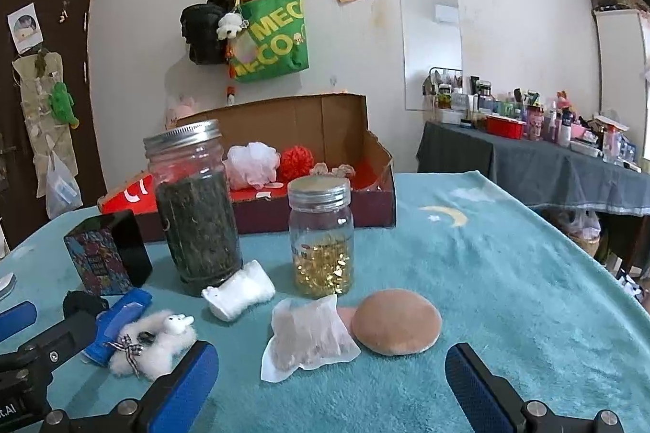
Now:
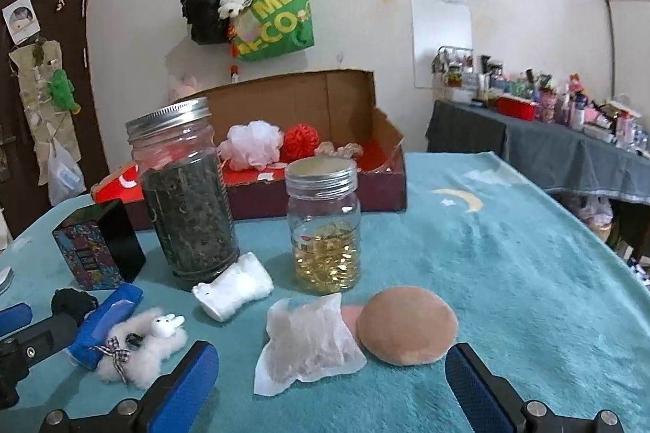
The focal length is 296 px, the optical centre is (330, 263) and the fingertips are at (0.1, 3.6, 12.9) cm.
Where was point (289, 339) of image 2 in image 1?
[292, 333]
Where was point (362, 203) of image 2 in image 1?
[355, 218]
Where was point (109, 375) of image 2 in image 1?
[121, 369]
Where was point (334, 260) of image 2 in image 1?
[330, 267]
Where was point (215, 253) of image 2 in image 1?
[222, 260]
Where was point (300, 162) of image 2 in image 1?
[298, 180]
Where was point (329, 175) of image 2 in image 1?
[326, 190]
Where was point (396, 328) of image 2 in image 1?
[386, 324]
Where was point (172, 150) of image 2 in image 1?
[185, 166]
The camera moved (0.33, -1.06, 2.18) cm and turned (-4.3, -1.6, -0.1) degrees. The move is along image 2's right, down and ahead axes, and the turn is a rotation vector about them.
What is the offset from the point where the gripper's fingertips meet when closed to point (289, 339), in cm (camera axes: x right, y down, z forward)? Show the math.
Same point in image 1: (292, 333)
Lens distortion: small
Without the rotation = (292, 333) rotated by (4.3, 1.6, 0.1) degrees = (301, 310)
Parallax in y = 310 - 339 = -29 px
Pixels from centre = 310 - 263 = 47 px
Depth = (focal length · move down - pixels from centre · move ahead) / parallax = (296 · (-1.06) - 47 · 2.18) / (-29) = (-313.76 - 102.46) / (-29) = -416.22 / (-29) = 14.4 cm
Right of the camera = (x - centre x) · depth / focal length = (289 - 330) · 14.4 / 296 = -2.0 cm
Down from the camera = (y - centre y) · depth / focal length = (339 - 263) · 14.4 / 296 = 3.7 cm
From the fingertips = (right, down, depth) - fingertips = (-2.0, 3.7, 14.4) - (0.1, 3.6, 12.9) = (-2.1, 0.1, 1.5) cm
Between the fingers? maybe
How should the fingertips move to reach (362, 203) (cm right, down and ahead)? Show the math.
Same point in image 1: (355, 218)
Lens distortion: small
Without the rotation = (355, 218) rotated by (4.3, 1.6, 0.1) degrees = (364, 195)
Parallax in y = 195 - 203 = -8 px, too small to triangulate
Estimated depth ≈ 27.2 cm
Right of the camera = (x - centre x) · depth / focal length = (362 - 330) · 27.2 / 296 = 2.9 cm
Down from the camera = (y - centre y) · depth / focal length = (203 - 263) · 27.2 / 296 = -5.5 cm
From the fingertips = (right, down, depth) - fingertips = (2.9, -5.5, 27.2) - (0.1, 3.6, 12.9) = (2.8, -9.1, 14.3) cm
Between the fingers? no
